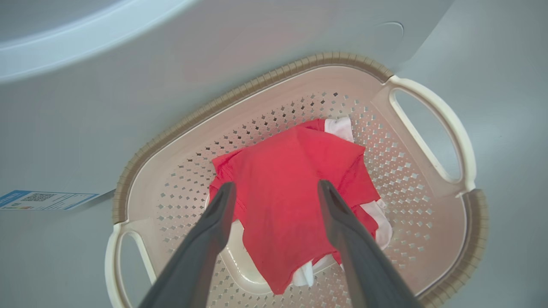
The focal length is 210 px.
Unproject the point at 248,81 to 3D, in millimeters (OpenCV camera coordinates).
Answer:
(-21, -69, 170)

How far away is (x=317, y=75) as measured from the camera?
0.542 ft

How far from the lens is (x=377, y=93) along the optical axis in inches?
5.59

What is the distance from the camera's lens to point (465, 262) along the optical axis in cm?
10.5

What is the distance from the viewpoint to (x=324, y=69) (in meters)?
0.159

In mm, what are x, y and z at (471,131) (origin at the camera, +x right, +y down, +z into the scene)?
(296, -53, 300)

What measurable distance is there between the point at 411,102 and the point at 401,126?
201 mm

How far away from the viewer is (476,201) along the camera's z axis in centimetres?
10.5

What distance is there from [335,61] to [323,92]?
0.029 metres

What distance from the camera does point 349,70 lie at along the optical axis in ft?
0.488

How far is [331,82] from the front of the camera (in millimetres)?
166

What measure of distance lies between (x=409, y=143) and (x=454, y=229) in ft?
0.190

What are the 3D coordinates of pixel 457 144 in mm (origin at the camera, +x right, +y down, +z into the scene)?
(97, -12, 107)

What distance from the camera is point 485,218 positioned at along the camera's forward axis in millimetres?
101

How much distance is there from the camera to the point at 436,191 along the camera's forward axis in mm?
129
